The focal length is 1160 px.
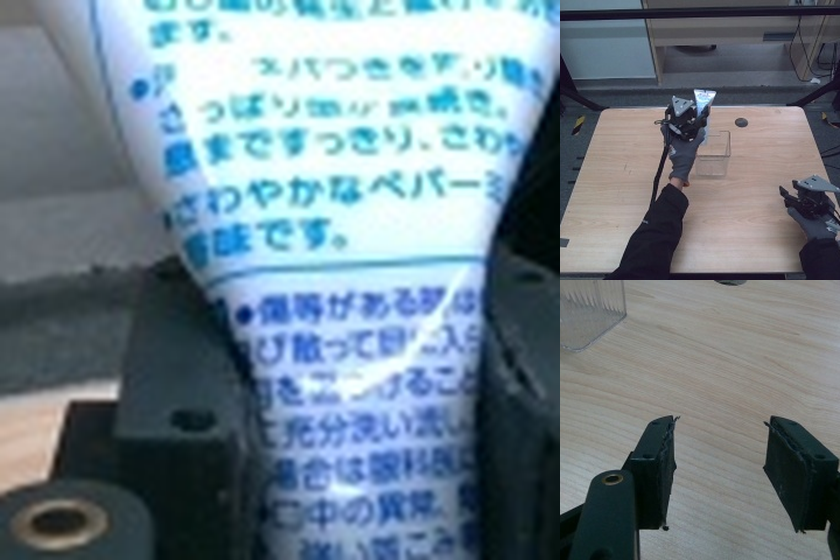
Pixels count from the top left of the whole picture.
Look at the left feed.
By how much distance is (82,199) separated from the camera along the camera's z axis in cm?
162.7

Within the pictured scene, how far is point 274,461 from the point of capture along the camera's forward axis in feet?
0.292

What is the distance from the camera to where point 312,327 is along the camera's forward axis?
9.0cm

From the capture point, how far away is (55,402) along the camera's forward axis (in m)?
0.410

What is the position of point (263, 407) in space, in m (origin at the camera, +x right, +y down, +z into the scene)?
(-0.001, 0.010, 0.089)

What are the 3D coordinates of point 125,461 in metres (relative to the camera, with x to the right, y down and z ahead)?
(-0.010, 0.012, 0.077)

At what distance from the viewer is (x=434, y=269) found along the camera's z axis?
0.303ft

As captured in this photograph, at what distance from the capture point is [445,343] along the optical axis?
91 mm

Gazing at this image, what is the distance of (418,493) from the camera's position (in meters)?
0.089

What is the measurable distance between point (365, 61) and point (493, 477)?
0.114 feet

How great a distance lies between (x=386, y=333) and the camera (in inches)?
3.57

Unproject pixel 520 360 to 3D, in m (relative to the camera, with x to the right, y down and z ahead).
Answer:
(0.018, 0.006, 0.088)

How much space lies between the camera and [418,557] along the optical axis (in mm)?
89
